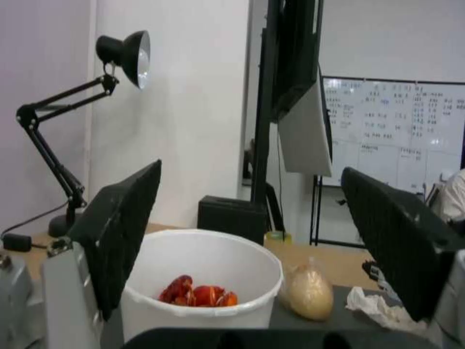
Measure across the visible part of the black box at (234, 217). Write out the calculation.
True size: about 20.2 cm
Edge pixels: (198, 208), (266, 226)
Size in pixels = sqrt((266 - 198)^2 + (226 - 208)^2) = 70 px
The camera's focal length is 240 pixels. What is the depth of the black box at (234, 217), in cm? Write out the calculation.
Depth = focal length * true size / size in pixels = 240 * 20.2 / 70 = 69.3 cm
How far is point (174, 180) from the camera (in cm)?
83.4
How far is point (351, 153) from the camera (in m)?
2.802
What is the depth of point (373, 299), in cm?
45.1
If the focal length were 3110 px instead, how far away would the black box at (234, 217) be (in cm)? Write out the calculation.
Depth = focal length * true size / size in pixels = 3110 * 20.2 / 70 = 897.5 cm
